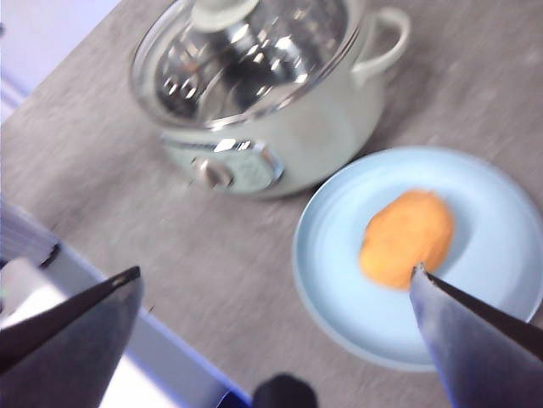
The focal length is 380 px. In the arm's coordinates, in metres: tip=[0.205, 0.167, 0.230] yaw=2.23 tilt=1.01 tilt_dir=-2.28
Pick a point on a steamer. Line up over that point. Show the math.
Steamer: at (271, 127)
Going straight down, the gripper lands at: (356, 387)
Gap right in the image ≈ -0.034 m
Gap up in the image ≈ 0.176 m
Image right, in the arm's axes = (cos(yaw), sin(yaw)) = (cos(2.23), sin(2.23)) = (-0.612, 0.790)
Image up, in the arm's axes = (-sin(yaw), cos(yaw)) = (-0.790, -0.612)
Move = gap right × image right + gap up × image up = -0.034 × (-0.612, 0.790) + 0.176 × (-0.790, -0.612) = (-0.118, -0.135) m
Target = tip + move = (0.205, 0.167) + (-0.118, -0.135) = (0.087, 0.032) m
Length of the move = √((-0.118)² + (-0.135)²) = 0.179 m
Lined up before moving (within 0.02 m)? 0.179 ≥ 0.02, so no
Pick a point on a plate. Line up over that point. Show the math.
Plate: at (356, 307)
Going straight down, the gripper lands at: (356, 387)
Gap right in the image ≈ 0.008 m
Gap up in the image ≈ 0.061 m
Image right, in the arm's axes = (cos(yaw), sin(yaw)) = (cos(2.23), sin(2.23)) = (-0.612, 0.790)
Image up, in the arm's axes = (-sin(yaw), cos(yaw)) = (-0.790, -0.612)
Move = gap right × image right + gap up × image up = 0.008 × (-0.612, 0.790) + 0.061 × (-0.790, -0.612) = (-0.053, -0.031) m
Target = tip + move = (0.205, 0.167) + (-0.053, -0.031) = (0.152, 0.136) m
Length of the move = √((-0.053)² + (-0.031)²) = 0.061 m
Lined up before moving (within 0.02 m)? 0.061 ≥ 0.02, so no
